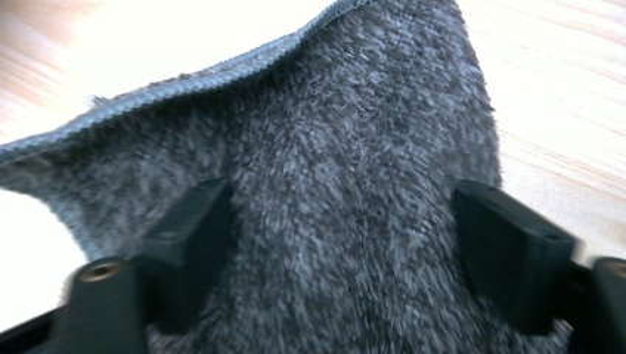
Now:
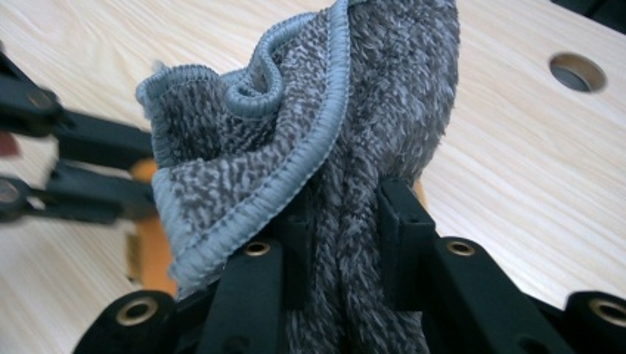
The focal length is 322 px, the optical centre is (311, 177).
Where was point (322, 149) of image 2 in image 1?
moved
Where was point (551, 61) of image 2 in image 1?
out of view
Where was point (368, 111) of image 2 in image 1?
moved
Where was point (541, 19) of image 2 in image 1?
out of view
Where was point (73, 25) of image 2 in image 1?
out of view
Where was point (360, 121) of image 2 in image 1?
moved
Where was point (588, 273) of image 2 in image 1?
out of view
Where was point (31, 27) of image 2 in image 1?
out of view
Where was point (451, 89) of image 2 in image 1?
moved
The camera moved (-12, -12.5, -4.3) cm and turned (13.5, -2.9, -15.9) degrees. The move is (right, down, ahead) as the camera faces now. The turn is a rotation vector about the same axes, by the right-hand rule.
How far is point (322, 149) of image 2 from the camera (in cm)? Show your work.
Match in image 1: it moved, so can't triangulate
Depth ≈ 8.0 cm
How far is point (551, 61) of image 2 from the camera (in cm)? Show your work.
Match in image 1: out of view, so can't triangulate
Depth ≈ 29.5 cm
